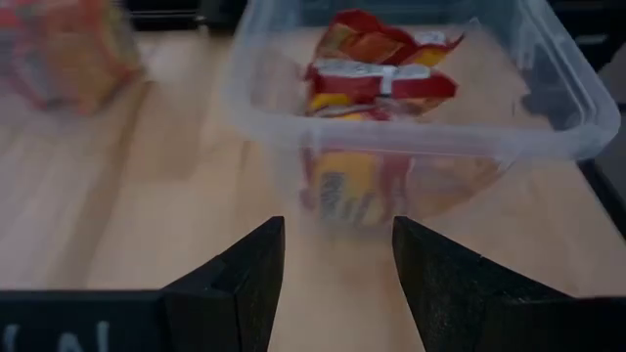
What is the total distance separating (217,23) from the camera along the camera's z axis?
443 millimetres

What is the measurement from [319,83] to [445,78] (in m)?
0.097

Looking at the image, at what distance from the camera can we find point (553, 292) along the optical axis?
6.0cm

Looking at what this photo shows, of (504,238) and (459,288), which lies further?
(504,238)

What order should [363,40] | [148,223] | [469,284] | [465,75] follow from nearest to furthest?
[469,284] < [363,40] < [148,223] < [465,75]

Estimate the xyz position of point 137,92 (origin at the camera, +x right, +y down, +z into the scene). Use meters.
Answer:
(-0.219, -0.107, 0.388)

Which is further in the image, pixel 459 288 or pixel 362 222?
pixel 362 222

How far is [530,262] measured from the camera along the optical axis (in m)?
0.258

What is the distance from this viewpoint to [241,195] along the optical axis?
0.981 feet

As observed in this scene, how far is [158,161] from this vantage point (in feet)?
1.064

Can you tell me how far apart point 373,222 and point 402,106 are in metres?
0.095

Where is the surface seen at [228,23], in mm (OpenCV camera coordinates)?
(-123, -219, 445)

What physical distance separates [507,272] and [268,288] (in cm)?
5.6

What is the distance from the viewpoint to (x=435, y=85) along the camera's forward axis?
240 mm

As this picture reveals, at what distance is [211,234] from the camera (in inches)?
10.88

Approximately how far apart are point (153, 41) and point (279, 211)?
1.134 ft

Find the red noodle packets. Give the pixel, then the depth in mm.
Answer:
(377, 72), 235 mm

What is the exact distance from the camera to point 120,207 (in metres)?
0.293
